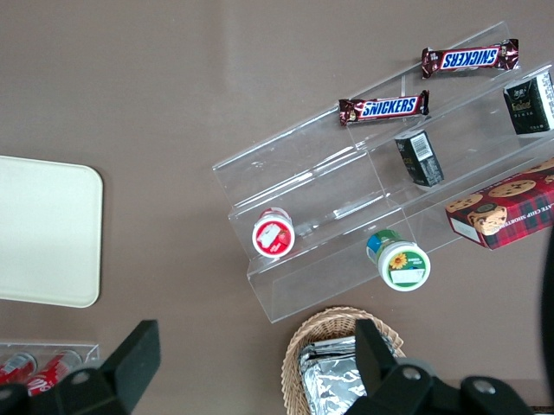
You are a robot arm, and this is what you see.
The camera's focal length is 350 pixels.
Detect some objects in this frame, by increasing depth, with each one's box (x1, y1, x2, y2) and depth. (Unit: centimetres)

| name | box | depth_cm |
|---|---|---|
| white round container | [366, 230, 430, 291] | 35.6 |
| white round container | [252, 208, 295, 258] | 40.4 |
| small black box | [395, 130, 444, 187] | 44.4 |
| Snickers candy bar | [339, 91, 429, 126] | 50.3 |
| silver foil package | [299, 336, 365, 415] | 52.1 |
| clear plastic display rack | [213, 65, 554, 322] | 56.8 |
| wicker basket | [281, 307, 405, 415] | 59.4 |

